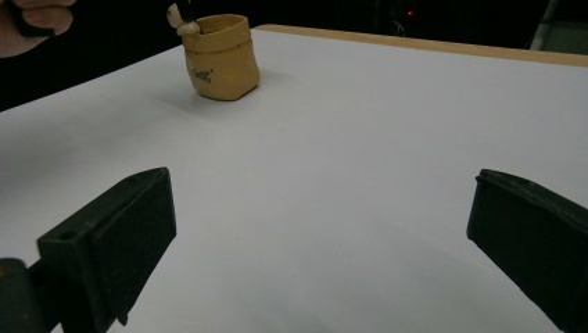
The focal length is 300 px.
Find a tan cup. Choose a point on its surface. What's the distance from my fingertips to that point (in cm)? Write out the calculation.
Where the fingertips would meet: pixel (317, 184), depth: about 11.2 cm
Tan cup: pixel (221, 64), depth: about 32.0 cm
Forward = object depth - fingertip depth = 32.0 - 11.2 = 20.8 cm
Right of the fingertips: about -8.6 cm
Down from the fingertips: about -11.5 cm
Distance = sqrt(forward^2 + right^2 + down^2) = sqrt(20.8^2 + (-8.6)^2 + (-11.5)^2) = 25.3 cm
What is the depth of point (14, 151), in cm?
31.6
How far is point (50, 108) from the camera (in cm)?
39.2
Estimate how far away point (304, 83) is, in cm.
35.7
